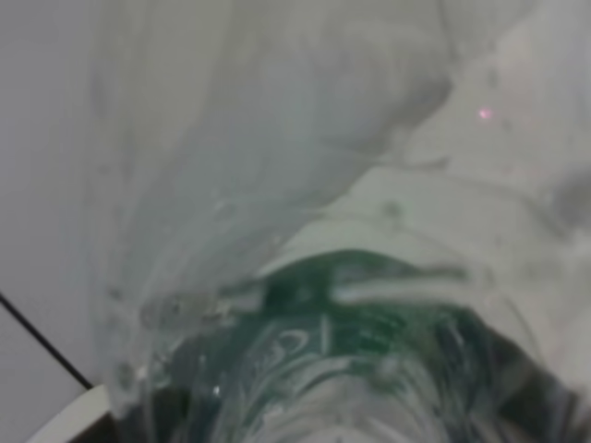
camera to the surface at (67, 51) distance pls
0.348 m
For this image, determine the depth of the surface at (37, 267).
0.376 m
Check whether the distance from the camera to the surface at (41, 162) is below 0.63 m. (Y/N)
Y
